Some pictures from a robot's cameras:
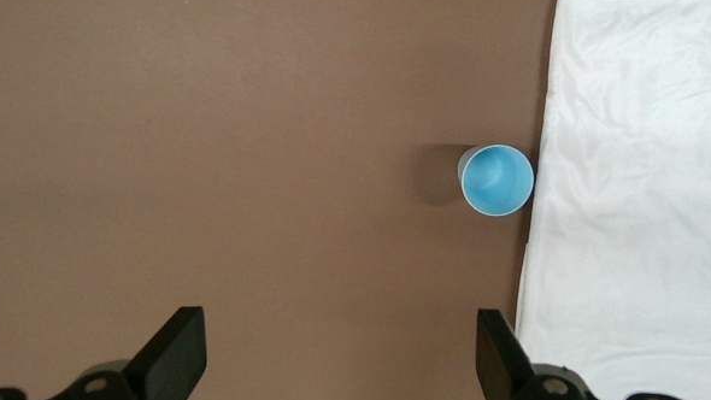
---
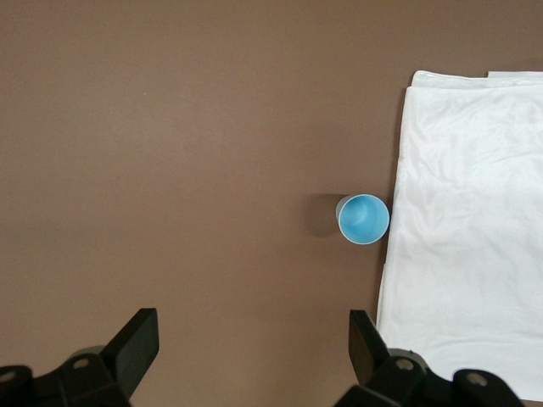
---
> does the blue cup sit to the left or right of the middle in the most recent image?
Right.
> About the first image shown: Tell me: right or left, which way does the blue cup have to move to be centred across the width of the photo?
Left.
